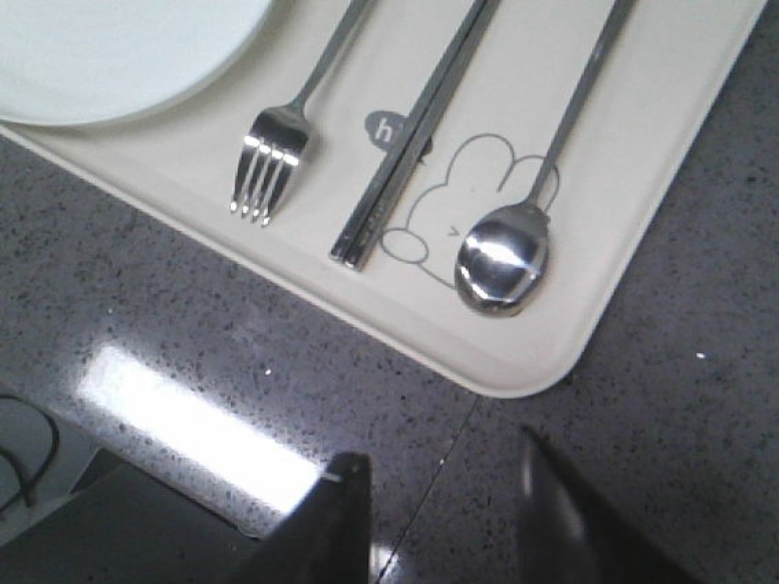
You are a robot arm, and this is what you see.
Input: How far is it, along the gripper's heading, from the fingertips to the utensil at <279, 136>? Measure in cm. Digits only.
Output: 18.9
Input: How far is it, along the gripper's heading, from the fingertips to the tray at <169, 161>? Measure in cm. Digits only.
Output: 19.9
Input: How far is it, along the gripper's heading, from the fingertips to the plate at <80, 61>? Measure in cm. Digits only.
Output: 21.8
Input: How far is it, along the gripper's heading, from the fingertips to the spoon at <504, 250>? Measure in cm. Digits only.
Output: 16.9
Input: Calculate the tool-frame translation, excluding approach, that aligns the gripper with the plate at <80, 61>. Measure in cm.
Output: left 15.9; up 7.0
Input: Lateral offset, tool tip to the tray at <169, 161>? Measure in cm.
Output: left 11.9
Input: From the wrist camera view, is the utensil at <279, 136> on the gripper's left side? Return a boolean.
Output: true
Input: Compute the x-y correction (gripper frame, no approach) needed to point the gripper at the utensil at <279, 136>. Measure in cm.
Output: left 6.9; up 4.1
